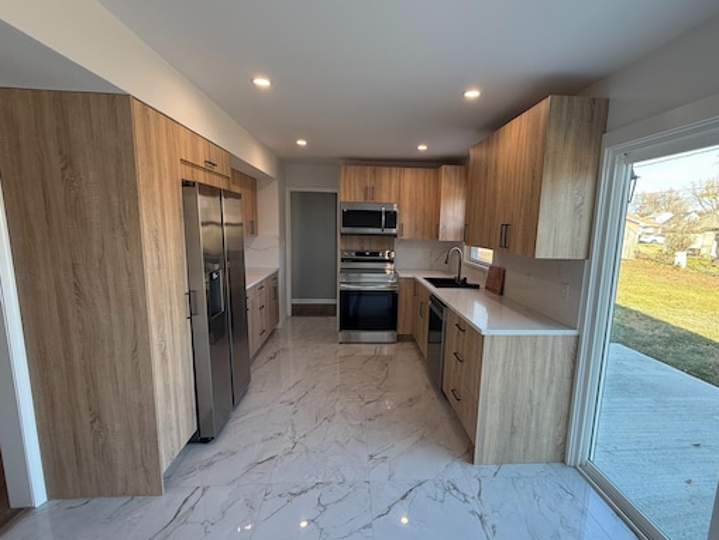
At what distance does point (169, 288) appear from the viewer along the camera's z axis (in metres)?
2.14

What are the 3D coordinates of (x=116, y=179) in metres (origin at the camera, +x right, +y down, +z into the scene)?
(-1.18, -0.43, 1.84)

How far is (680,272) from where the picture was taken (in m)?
1.62

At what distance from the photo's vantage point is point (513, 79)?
213 centimetres

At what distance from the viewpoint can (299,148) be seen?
4.47 m

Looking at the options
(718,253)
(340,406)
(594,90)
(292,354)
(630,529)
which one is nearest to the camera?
(718,253)

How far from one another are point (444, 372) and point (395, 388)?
605 millimetres

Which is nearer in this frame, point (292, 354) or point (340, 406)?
point (340, 406)

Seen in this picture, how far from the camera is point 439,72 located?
6.83 ft

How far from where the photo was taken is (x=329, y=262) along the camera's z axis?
268 inches

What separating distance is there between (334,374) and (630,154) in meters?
3.03

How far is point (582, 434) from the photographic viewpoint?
2.16 meters

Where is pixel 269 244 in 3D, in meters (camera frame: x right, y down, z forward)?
(-1.23, -0.34, 5.11)

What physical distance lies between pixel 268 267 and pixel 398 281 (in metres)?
1.86

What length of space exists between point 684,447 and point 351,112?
117 inches

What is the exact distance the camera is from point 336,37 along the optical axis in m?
1.75

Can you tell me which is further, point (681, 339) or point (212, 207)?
point (212, 207)

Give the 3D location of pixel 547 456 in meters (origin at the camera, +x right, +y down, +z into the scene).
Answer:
(1.27, 1.25, 2.25)

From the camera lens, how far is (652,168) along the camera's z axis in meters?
1.81

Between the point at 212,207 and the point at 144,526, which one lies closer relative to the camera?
the point at 144,526

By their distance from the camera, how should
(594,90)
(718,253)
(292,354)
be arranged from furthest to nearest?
1. (292,354)
2. (594,90)
3. (718,253)

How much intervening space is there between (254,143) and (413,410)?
10.3 feet

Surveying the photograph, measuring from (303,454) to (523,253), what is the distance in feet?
6.50
